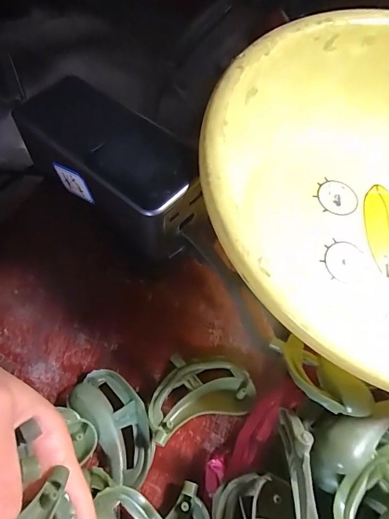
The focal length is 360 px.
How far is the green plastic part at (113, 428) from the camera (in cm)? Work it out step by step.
Opposite edges: (86, 375), (146, 475)
Physical span ≈ 6.9 cm
Span in the image = √((146 − 86)² + (475 − 375)²) = 117 px
Depth = focal length × physical span ÷ span in the image = 360 × 6.9 ÷ 117 = 21.2 cm
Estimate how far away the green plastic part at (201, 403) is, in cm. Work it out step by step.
Opposite edges: (149, 402), (253, 402)
Physical span ≈ 6.2 cm
Span in the image = 253 − 149 = 104 px
Depth = focal length × physical span ÷ span in the image = 360 × 6.2 ÷ 104 = 21.5 cm
